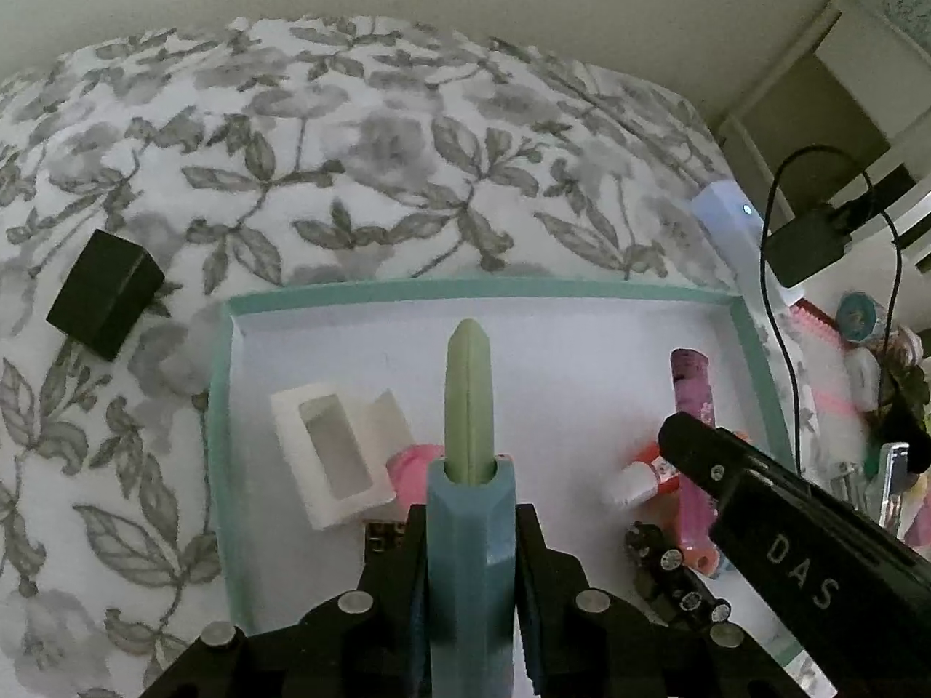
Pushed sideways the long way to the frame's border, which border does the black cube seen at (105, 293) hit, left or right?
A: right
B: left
A
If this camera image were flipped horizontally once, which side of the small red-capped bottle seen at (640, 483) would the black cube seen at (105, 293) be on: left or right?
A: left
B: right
B
